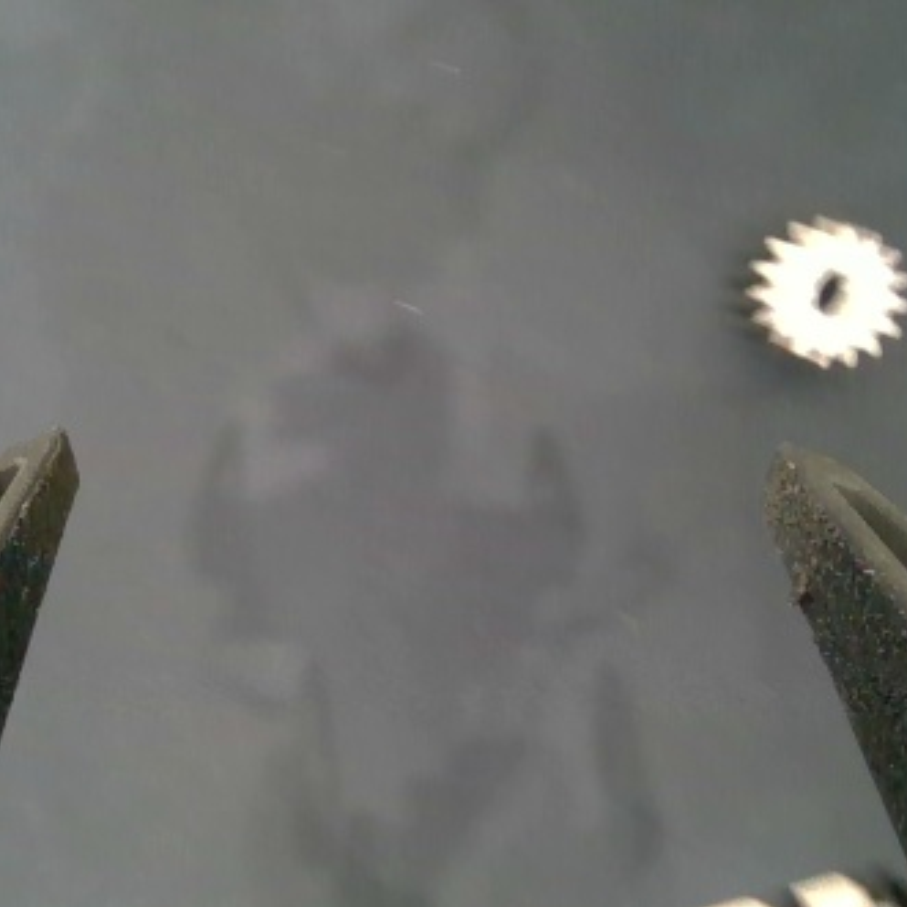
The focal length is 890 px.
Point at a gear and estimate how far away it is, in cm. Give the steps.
Position in the image: (828, 286)
Opposite edges: (768, 261), (898, 326)
Span in the image = √((898 - 768)² + (326 - 261)²) = 145 px
Actual span ≈ 4.5 cm
Depth = focal length × actual span / span in the image = 890 × 4.5 / 145 = 27.6 cm
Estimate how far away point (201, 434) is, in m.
0.311
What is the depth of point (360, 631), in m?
0.323
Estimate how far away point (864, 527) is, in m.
0.103
